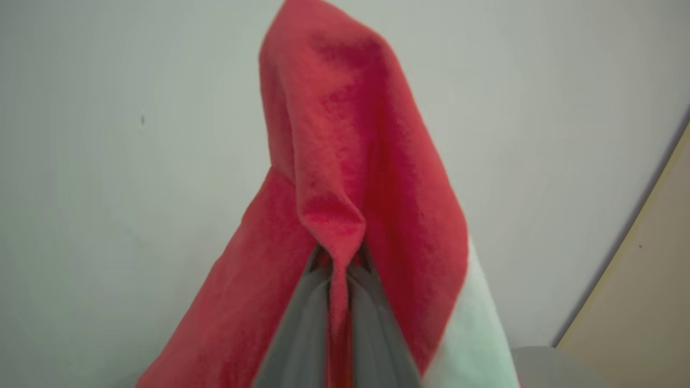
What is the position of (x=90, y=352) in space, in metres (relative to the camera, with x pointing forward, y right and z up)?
(0.384, -0.390, -0.215)

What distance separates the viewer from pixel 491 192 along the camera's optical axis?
1.835ft

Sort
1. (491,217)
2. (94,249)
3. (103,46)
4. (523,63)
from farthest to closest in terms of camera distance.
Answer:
(491,217), (523,63), (94,249), (103,46)

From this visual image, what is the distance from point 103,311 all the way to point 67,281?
0.211ft

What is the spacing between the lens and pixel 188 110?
324 millimetres

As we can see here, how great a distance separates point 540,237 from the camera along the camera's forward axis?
2.152ft

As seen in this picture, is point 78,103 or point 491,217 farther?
point 491,217

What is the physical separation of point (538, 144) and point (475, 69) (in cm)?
25.1

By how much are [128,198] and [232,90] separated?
7.64 inches

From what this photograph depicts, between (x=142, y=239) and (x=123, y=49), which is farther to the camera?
(x=142, y=239)

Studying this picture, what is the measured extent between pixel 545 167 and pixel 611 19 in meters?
0.323

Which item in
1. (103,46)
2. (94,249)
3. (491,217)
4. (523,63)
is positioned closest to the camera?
(103,46)

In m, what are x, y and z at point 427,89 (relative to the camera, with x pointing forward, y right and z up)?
(0.390, 0.128, 0.188)

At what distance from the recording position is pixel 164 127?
32.2 centimetres

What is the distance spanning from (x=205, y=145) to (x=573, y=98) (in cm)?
71.1

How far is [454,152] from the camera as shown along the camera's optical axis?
0.490 m

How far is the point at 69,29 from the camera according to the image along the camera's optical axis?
26.0cm

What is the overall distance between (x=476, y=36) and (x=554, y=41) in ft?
0.701

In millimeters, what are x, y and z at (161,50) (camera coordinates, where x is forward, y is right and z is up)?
(295, -209, 190)

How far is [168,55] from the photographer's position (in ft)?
0.980

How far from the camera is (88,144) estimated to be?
0.990 ft

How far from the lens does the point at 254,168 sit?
0.373 meters

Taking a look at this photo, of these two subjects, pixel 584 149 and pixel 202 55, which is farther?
pixel 584 149
